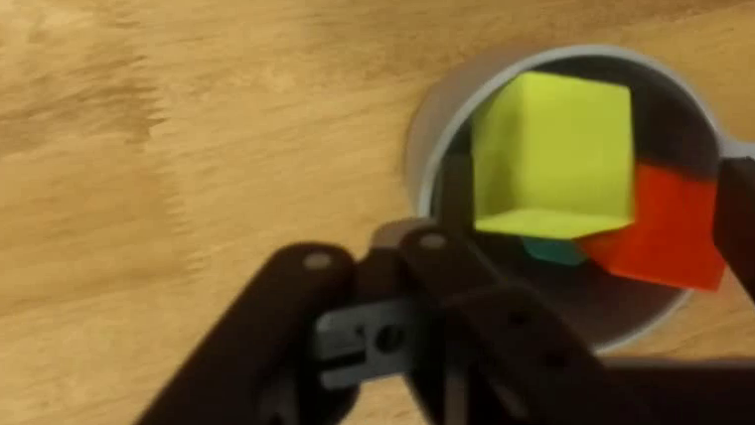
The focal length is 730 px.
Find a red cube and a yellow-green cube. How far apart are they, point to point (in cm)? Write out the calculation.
Red cube: pixel (669, 228), depth: about 17.8 cm
Yellow-green cube: pixel (563, 156), depth: about 17.0 cm
Gap across the image: about 3.2 cm
Depth gap = 17.8 - 17.0 = 0.8 cm
Distance = sqrt(gap across the image^2 + depth gap^2) = sqrt(3.2^2 + 0.8^2) = 3.3 cm
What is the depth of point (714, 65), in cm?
26.0
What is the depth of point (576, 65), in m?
0.194
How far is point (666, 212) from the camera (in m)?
0.177
